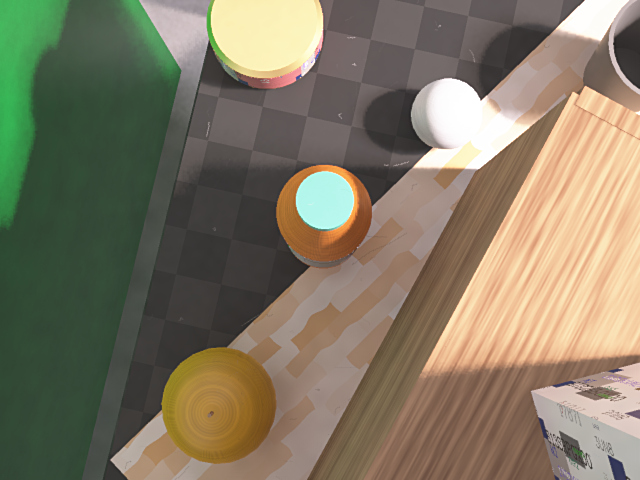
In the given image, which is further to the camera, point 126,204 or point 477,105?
point 126,204

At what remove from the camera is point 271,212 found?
0.541 m

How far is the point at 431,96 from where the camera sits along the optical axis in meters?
0.502

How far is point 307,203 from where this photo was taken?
0.369 metres

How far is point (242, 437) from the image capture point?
46.3 centimetres

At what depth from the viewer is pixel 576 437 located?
272 mm

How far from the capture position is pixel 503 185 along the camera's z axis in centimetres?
38.1

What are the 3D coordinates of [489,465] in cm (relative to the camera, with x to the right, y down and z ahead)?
(7.6, 10.1, 31.9)

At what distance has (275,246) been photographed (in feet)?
1.768

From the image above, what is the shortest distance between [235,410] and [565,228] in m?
0.241

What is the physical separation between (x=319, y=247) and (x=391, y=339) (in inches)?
4.51

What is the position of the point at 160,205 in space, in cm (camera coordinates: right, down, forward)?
(-28.3, -6.1, 127.1)

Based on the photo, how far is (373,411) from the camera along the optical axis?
395mm

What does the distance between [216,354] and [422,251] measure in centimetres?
17.2

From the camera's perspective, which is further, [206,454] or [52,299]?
[52,299]

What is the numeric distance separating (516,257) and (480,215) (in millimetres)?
78

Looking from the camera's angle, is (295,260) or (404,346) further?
(295,260)
